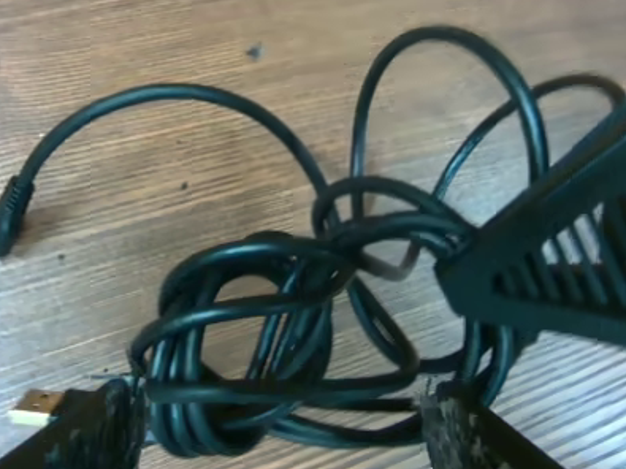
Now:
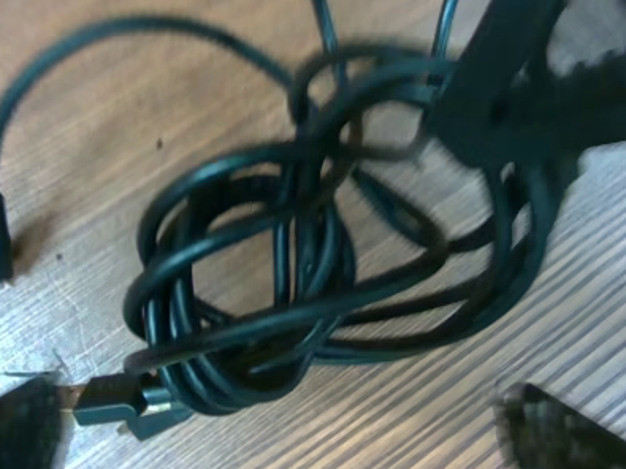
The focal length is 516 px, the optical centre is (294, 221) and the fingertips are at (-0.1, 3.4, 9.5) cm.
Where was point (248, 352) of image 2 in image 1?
[223, 409]
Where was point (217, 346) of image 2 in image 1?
[205, 399]
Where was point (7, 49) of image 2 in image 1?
[76, 58]
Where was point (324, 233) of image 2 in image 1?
[314, 325]
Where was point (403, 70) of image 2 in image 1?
[428, 222]
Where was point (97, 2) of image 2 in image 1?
[169, 44]
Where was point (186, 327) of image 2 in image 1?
[187, 375]
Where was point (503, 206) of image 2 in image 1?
[476, 347]
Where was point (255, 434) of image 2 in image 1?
out of view
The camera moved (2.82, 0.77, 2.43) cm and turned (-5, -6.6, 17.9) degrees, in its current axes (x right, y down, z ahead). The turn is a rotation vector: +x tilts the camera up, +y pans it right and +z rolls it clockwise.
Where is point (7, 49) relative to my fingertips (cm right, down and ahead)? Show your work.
Match in image 1: (76, 58)
Lens distortion: small
With the camera's turn undone = (76, 58) rotated by (5, 6.6, -17.9) degrees = (93, 82)
Shift in x = 93 - 7 = 86 px
Pixels from centre = 93 - 294 = -201 px
Depth = (focal length × move right - pixels from centre × move ahead) / shift = (516 × 2.82 - (-201) × 2.43) / 86 = (1455.12 - (-488.43)) / 86 = 1943.55 / 86 = 22.6 cm
Right of the camera ≈ -12.7 cm
Down from the camera ≈ -7.7 cm
Offset = (right, down, depth) - fingertips = (-12.7, -7.7, 22.6) - (-0.1, 3.4, 9.5) = (-12.6, -11.1, 13.1) cm
Between the fingers? no
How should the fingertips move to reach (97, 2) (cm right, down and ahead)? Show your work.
Match in image 1: (169, 44)
Lens distortion: small
With the camera's turn undone = (169, 44) rotated by (5, 6.6, -17.9) degrees = (172, 37)
Shift in x = 172 - 97 = 75 px
Pixels from centre = 172 - 294 = -122 px
Depth = (focal length × move right - pixels from centre × move ahead) / shift = (516 × 2.82 - (-122) × 2.43) / 75 = (1455.12 - (-296.46)) / 75 = 1751.58 / 75 = 23.4 cm
Right of the camera ≈ -9.1 cm
Down from the camera ≈ -10.1 cm
Offset = (right, down, depth) - fingertips = (-9.1, -10.1, 23.4) - (-0.1, 3.4, 9.5) = (-9.0, -13.5, 13.9) cm
Between the fingers? no
